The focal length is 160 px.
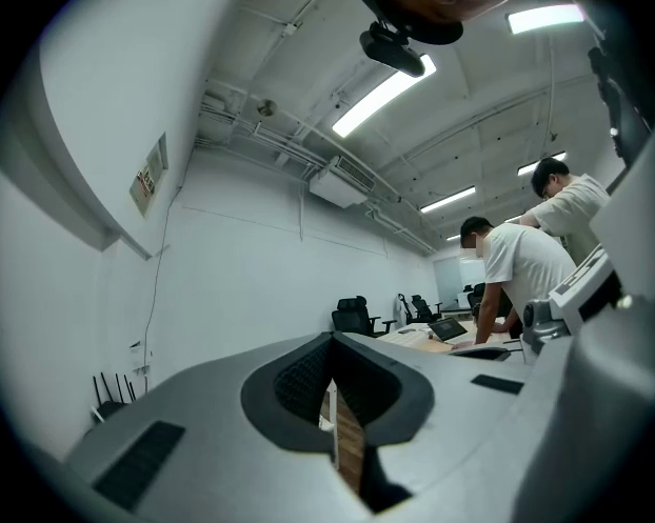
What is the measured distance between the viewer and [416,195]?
3.47 m

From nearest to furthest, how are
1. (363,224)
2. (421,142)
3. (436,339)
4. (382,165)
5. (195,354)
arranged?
(436,339) → (195,354) → (421,142) → (382,165) → (363,224)

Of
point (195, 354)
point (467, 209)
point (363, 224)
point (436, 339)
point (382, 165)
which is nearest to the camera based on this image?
point (436, 339)

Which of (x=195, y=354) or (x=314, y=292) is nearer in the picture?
(x=195, y=354)

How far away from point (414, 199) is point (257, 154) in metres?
3.67

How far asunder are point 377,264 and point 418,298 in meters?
1.72

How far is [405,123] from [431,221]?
424.0 cm

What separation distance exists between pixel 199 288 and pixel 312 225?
174.7 cm

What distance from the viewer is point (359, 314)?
2195 millimetres

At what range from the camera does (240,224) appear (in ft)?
5.71

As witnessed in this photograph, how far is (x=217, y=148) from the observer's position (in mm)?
1603

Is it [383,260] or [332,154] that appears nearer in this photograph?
[332,154]

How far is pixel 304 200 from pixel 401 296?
9.440 feet

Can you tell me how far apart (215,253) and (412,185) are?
3.92 m

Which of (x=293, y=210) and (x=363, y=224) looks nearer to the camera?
(x=293, y=210)

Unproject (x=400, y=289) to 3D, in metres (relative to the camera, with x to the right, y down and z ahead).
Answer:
(1.890, 0.743, 3.879)

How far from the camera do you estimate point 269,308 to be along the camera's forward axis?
176.5 centimetres

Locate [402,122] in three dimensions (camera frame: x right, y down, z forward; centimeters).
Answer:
(102.7, -189.4, 162.2)

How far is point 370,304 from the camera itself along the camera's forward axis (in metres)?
2.94

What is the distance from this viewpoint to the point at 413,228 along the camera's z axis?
4.55m

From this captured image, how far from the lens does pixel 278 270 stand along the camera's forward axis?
194.4cm

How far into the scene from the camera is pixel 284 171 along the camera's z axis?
221.9 centimetres

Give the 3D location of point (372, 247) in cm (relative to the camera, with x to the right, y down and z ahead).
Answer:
(98.2, -29.9, 340.7)
